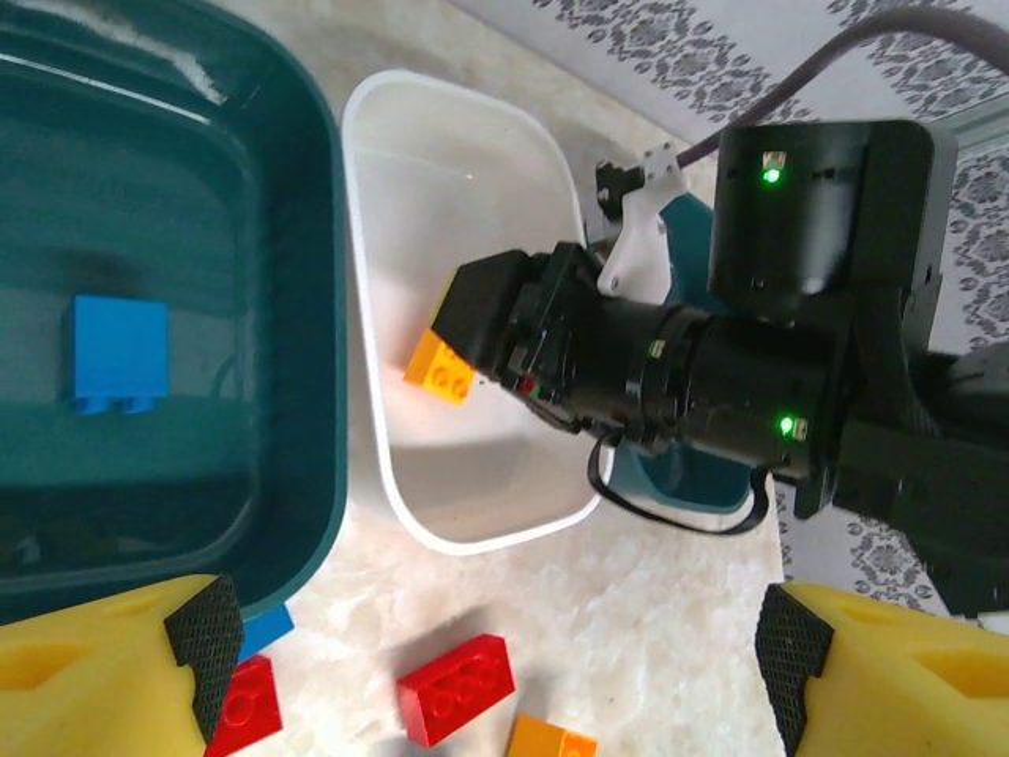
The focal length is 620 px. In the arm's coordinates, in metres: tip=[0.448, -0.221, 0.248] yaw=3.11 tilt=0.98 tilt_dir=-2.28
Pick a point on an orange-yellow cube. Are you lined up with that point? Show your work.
Orange-yellow cube: at (435, 369)
Where the gripper would land if lowered straight down: (126, 562)
Gap right in the image ≈ 0.136 m
Gap up in the image ≈ 0.103 m
Image right, in the arm's axes = (cos(yaw), sin(yaw)) = (cos(3.11), sin(3.11)) = (-1.000, 0.032)
Image up, in the arm's axes = (-sin(yaw), cos(yaw)) = (-0.032, -1.000)
Move = gap right × image right + gap up × image up = 0.136 × (-1.000, 0.032) + 0.103 × (-0.032, -1.000) = (-0.139, -0.099) m
New position = tip + move = (0.448, -0.221) + (-0.139, -0.099) = (0.309, -0.320) m
Distance to move = √((-0.139)² + (-0.099)²) = 0.171 m
Lined up (within 0.02 m)? 0.171 ≥ 0.02, so no
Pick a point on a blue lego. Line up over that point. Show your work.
Blue lego: at (117, 338)
Where the gripper would land if lowered straight down: (126, 562)
Gap right in the image ≈ -0.022 m
Gap up in the image ≈ 0.084 m
Image right, in the arm's axes = (cos(yaw), sin(yaw)) = (cos(3.11), sin(3.11)) = (-1.000, 0.032)
Image up, in the arm's axes = (-sin(yaw), cos(yaw)) = (-0.032, -1.000)
Move = gap right × image right + gap up × image up = -0.022 × (-1.000, 0.032) + 0.084 × (-0.032, -1.000) = (0.019, -0.085) m
New position = tip + move = (0.448, -0.221) + (0.019, -0.085) = (0.467, -0.306) m
Distance to move = √(0.019² + (-0.085)²) = 0.087 m
Lined up before moving (within 0.02 m)? 0.087 ≥ 0.02, so no
